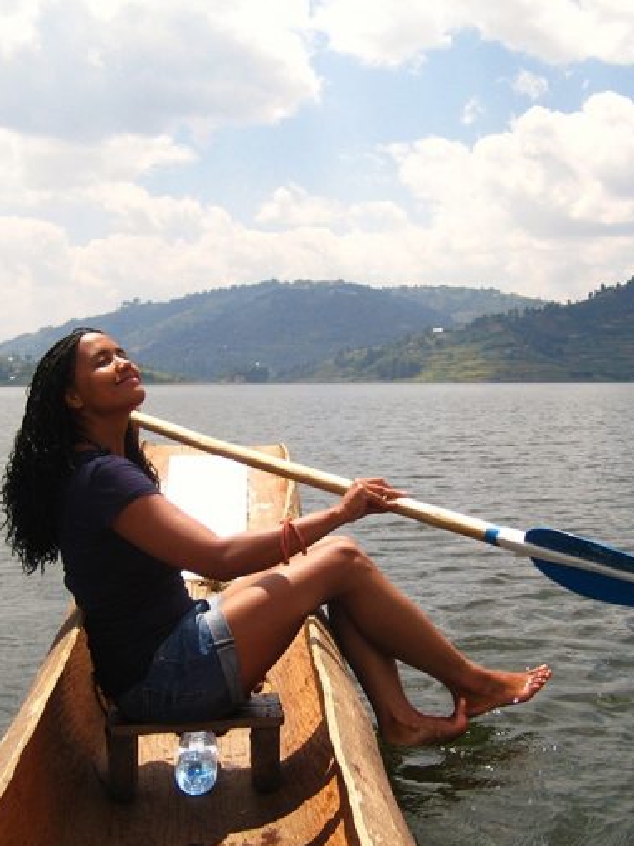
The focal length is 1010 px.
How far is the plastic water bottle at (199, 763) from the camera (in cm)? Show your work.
Endpoints: (196, 731), (196, 797)
True size: about 37.3 cm
Apparent size = 797 - 731 = 66 px
Depth = focal length * true size / apparent size = 1010 * 37.3 / 66 = 570.8 cm
